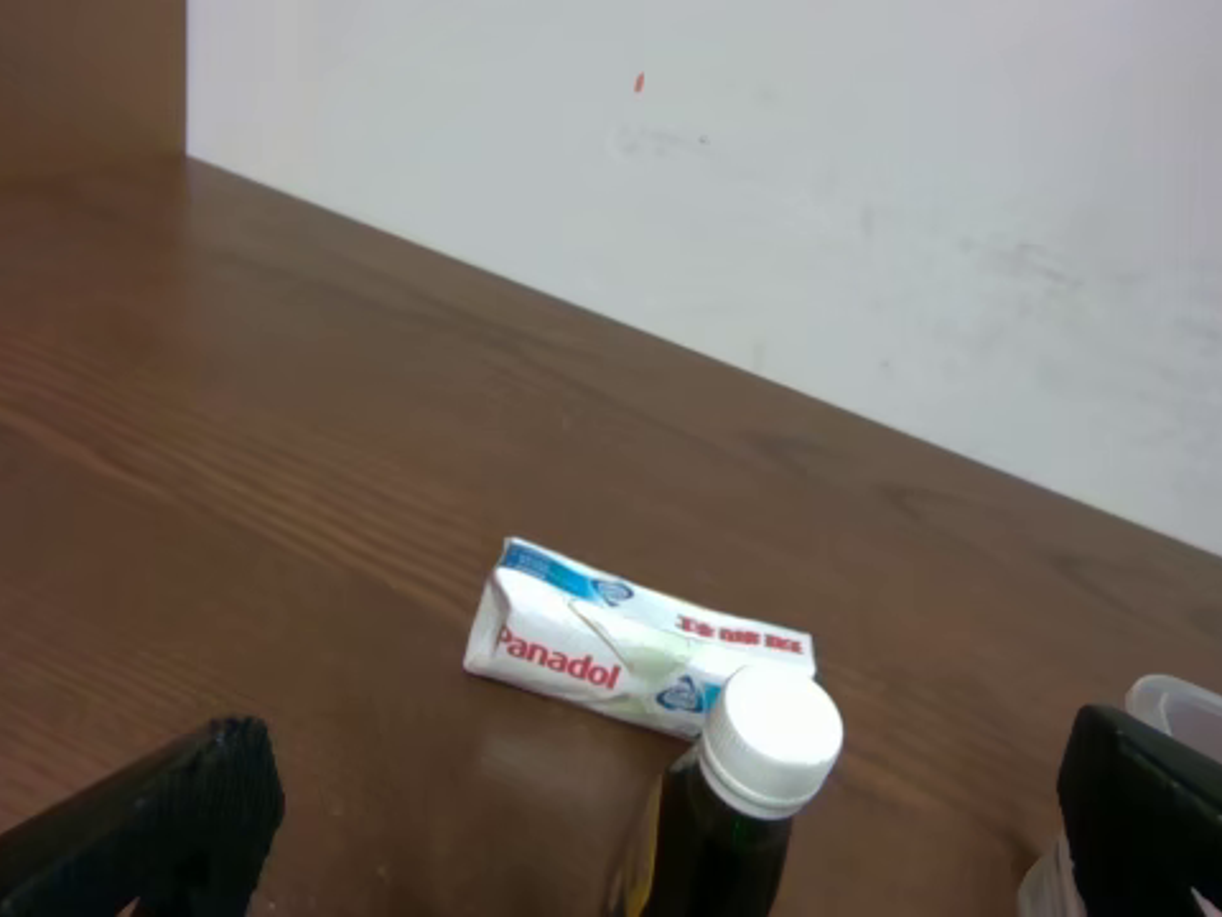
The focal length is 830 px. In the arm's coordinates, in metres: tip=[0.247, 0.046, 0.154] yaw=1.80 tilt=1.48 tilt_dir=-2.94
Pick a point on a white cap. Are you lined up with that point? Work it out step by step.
White cap: pixel (772, 739)
Where the gripper would land if lowered vertically: below the image
Error right in the image ≈ 0.047 m
Error up in the image ≈ 0.060 m
Image right, in the arm's axes = (cos(yaw), sin(yaw)) = (cos(1.80), sin(1.80)) = (-0.227, 0.974)
Image up, in the arm's axes = (-sin(yaw), cos(yaw)) = (-0.974, -0.227)
Move = error right × image right + error up × image up = 0.047 × (-0.227, 0.974) + 0.060 × (-0.974, -0.227) = (-0.069, 0.032) m
Target = tip + move = (0.247, 0.046) + (-0.069, 0.032) = (0.178, 0.078) m
Distance to move = √((-0.069)² + 0.032²) = 0.076 m
Lined up (within 0.02 m)? 0.076 ≥ 0.02, so no
